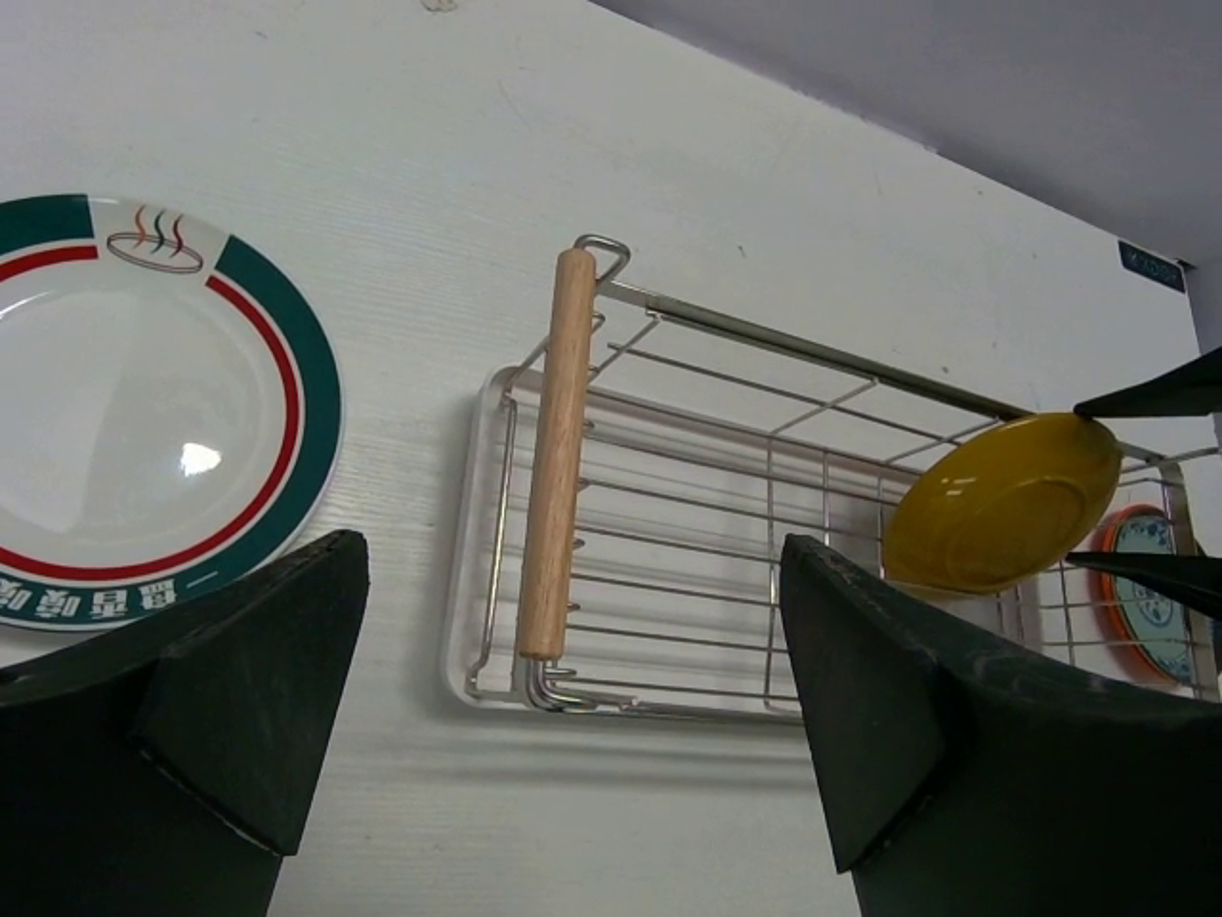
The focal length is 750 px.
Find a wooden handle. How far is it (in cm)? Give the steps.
Location: (562, 409)
Edges: (538, 659), (576, 249)
Size in pixels = sqrt((576 - 538)^2 + (659 - 249)^2) = 412 px
True size: about 14.3 cm
Depth = focal length * true size / size in pixels = 750 * 14.3 / 412 = 26.0 cm
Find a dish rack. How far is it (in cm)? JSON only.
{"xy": [642, 472], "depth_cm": 45.8}
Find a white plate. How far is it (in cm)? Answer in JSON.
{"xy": [172, 415], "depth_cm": 35.3}
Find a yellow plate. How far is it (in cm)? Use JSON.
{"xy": [1012, 501], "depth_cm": 42.2}
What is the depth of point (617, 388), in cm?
47.4
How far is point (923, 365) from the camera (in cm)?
60.1
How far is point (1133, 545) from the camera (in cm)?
64.2
